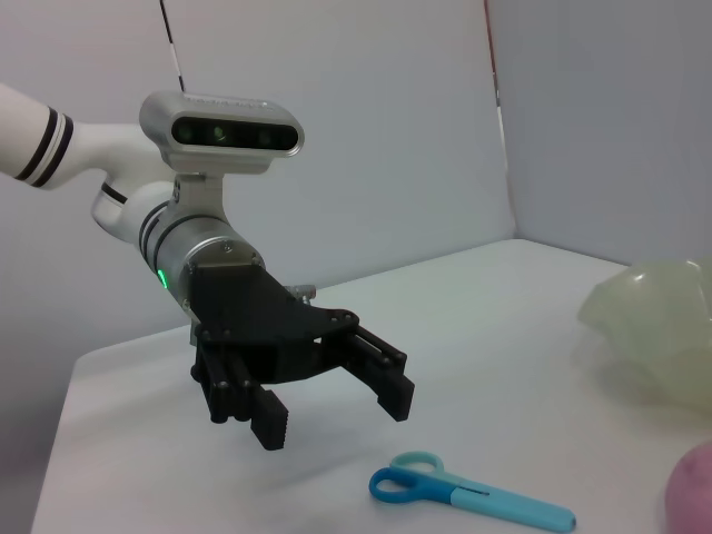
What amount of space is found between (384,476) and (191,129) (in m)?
0.239

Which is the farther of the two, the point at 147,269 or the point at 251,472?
the point at 147,269

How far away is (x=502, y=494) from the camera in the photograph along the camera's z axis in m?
0.379

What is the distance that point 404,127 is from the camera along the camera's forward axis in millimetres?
877

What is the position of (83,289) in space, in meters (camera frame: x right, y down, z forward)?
(-0.333, 0.025, 0.809)

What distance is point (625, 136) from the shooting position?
2.280 feet

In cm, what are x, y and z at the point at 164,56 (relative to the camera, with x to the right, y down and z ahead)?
(-22.8, -24.2, 77.5)

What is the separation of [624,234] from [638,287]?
0.725 ft

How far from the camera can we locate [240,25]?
0.790 m

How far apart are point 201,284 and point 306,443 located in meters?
0.166

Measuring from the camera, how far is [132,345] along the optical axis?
79.7cm

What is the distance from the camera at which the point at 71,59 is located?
74.8 cm

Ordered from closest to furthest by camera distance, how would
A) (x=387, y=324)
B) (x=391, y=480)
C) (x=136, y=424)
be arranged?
1. (x=391, y=480)
2. (x=136, y=424)
3. (x=387, y=324)

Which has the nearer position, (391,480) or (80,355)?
(391,480)

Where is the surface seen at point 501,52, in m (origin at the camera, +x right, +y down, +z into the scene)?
(0.176, -0.277, 0.871)

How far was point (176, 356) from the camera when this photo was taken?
0.729 meters

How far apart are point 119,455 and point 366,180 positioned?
0.478 meters

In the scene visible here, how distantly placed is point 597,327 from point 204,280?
27.0 cm

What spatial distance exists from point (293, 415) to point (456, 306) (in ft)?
0.830

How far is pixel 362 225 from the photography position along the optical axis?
2.927 ft

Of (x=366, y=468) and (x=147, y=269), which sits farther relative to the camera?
(x=147, y=269)

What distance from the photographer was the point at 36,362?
0.812m

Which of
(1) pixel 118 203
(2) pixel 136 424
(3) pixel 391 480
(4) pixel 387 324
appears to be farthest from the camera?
(4) pixel 387 324
